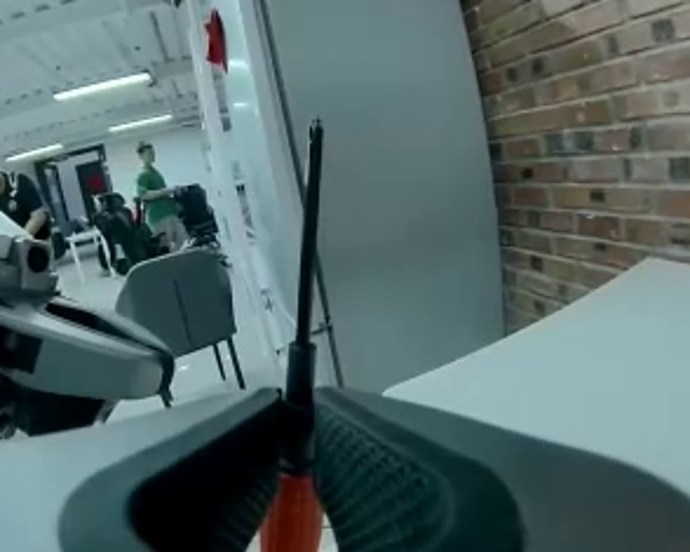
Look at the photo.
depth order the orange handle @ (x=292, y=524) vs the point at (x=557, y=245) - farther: The point at (x=557, y=245).
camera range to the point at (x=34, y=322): 0.14m.
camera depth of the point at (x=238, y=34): 0.60m.
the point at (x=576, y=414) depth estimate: 0.35m.
